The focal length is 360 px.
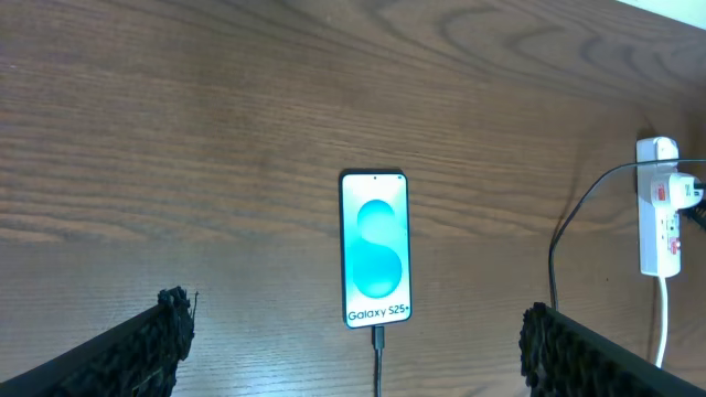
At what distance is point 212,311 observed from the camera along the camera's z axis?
1.055ft

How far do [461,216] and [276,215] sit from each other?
0.21 meters

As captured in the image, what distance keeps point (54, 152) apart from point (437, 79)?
0.38 metres

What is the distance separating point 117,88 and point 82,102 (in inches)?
1.12

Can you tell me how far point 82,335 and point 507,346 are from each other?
442mm

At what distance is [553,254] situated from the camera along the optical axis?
1.542ft

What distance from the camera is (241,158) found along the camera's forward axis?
1.100 ft

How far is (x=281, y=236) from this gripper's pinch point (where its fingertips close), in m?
0.26

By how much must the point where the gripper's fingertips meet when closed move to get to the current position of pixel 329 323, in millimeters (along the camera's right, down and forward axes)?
(-26, 92, 265)

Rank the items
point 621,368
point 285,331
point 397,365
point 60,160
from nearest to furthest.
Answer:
point 621,368 → point 60,160 → point 285,331 → point 397,365

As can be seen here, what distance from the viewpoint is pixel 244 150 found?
1.103 ft

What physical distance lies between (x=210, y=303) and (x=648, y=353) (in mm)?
624

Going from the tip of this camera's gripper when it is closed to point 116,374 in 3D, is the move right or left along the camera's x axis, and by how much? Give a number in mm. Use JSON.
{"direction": "left", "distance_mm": 48}

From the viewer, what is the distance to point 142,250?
0.996ft

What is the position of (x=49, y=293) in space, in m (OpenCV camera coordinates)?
(-0.242, 0.075, 0.279)

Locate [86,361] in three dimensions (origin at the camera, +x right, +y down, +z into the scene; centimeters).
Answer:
(-4.9, 3.0, 6.5)

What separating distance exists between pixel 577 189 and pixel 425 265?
26.2cm

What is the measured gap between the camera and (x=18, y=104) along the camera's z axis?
27.7 cm

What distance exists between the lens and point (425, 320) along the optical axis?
1.309ft

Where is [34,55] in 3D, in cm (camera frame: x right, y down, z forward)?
(-25.5, -11.4, 28.2)

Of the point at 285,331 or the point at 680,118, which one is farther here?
the point at 680,118

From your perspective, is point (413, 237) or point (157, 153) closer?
point (157, 153)

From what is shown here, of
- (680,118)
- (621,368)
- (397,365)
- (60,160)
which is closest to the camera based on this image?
(621,368)

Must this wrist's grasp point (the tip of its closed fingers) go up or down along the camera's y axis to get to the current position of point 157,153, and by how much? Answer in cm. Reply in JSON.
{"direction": "up", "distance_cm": 7.3}

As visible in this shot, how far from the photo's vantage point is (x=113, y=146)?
0.979 feet

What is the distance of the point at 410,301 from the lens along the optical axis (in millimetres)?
386

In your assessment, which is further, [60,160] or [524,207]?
[524,207]
